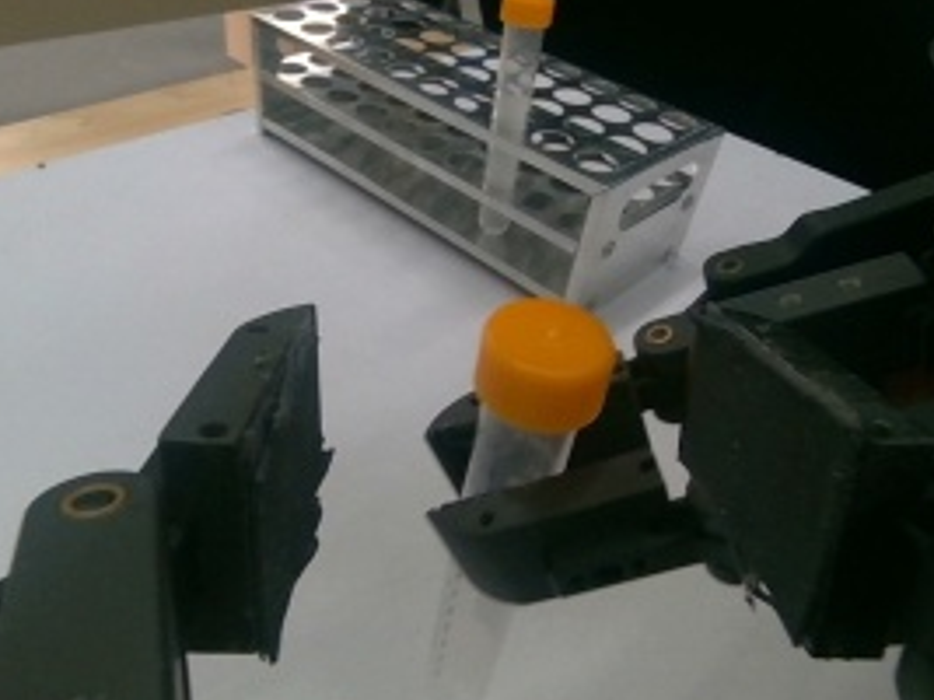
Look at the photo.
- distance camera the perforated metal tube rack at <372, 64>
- The perforated metal tube rack at <372, 64> sits about 15.1 in away.
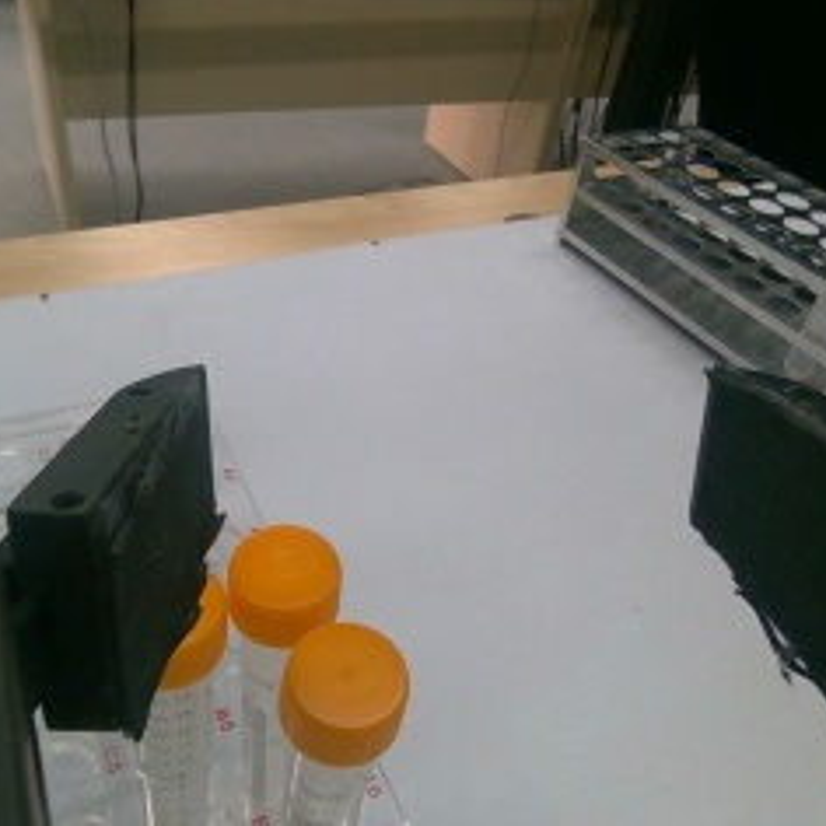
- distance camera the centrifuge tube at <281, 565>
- The centrifuge tube at <281, 565> sits about 5.4 in away.
